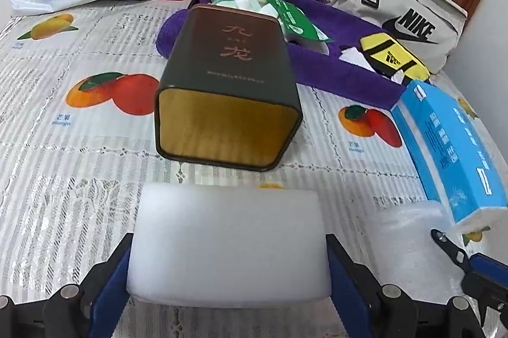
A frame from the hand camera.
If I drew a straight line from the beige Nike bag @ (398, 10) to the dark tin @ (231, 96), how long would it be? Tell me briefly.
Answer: Around 42.8 cm, point to point.
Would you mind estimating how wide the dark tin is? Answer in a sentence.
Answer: I'd say 7.4 cm.
